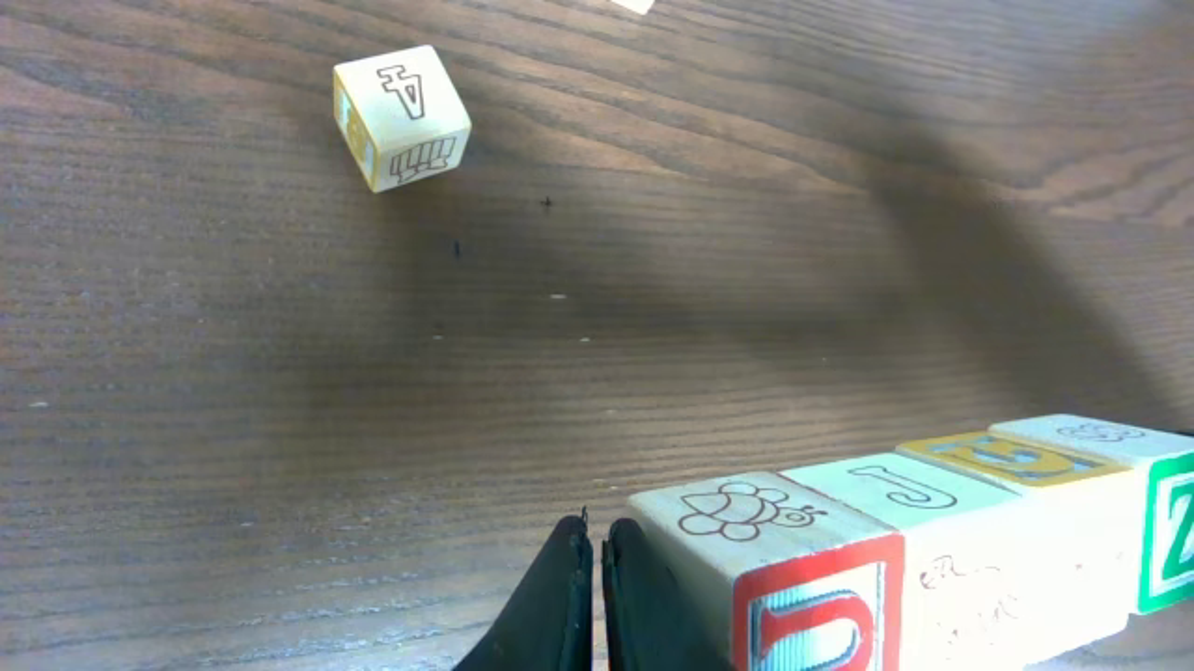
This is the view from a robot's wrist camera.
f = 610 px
distance from camera to the cube at (403, 122)? Use centimeters. Number only.
17.5
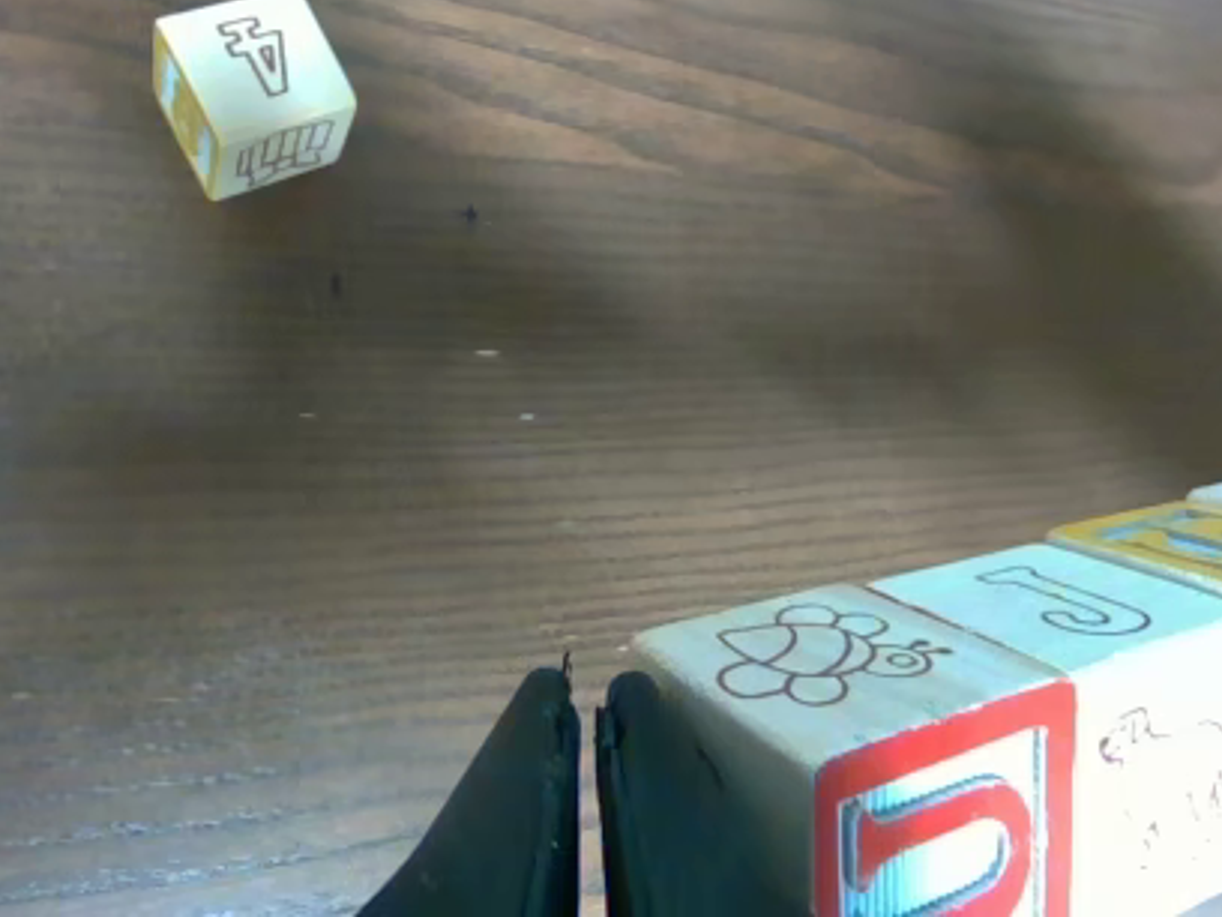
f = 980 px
distance from camera to the cube at (250, 79)? Use centimeters. Number only.
19.2
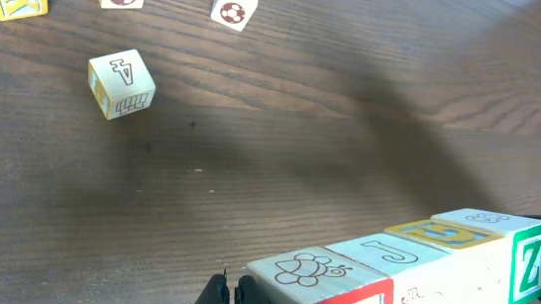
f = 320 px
distance from camera to the cube at (120, 79)? Use centimeters. Number only.
19.2
